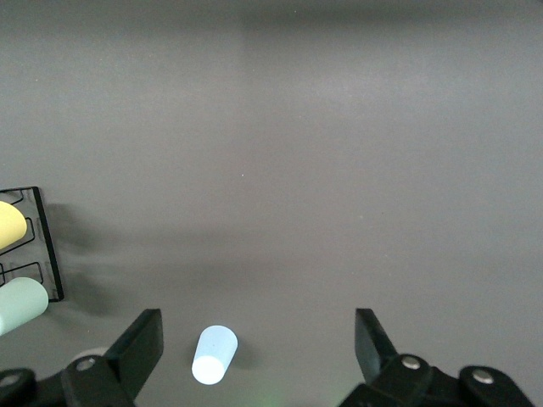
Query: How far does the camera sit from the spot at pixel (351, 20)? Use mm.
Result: 516 mm, roughly.
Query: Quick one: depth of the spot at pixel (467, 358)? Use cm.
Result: Maybe 63 cm.
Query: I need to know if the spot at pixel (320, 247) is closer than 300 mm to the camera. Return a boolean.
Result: false
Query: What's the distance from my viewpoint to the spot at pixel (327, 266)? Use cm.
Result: 60 cm or so.
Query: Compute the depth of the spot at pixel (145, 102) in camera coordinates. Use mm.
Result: Maybe 557 mm.
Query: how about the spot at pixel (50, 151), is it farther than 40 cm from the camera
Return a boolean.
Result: true
